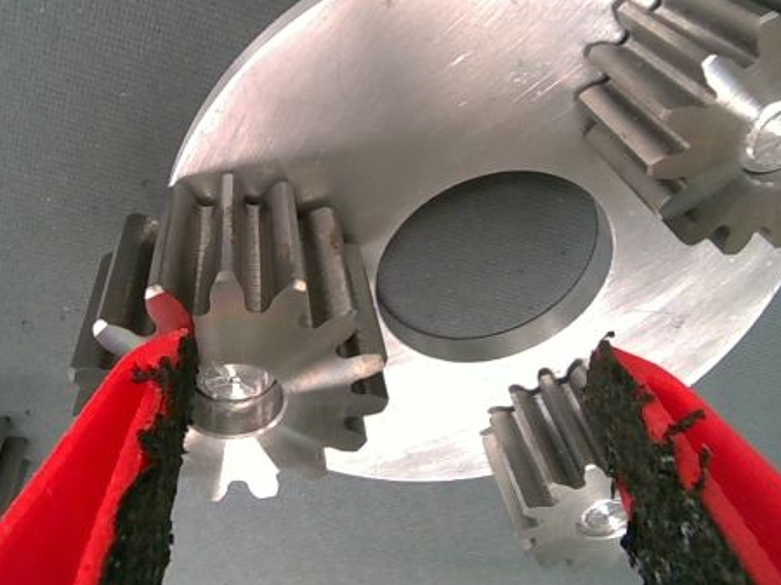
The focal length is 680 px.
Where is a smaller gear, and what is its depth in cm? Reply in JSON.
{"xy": [545, 457], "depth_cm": 15.1}
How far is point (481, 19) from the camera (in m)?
0.114
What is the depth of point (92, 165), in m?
0.129
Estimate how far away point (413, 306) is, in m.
0.157
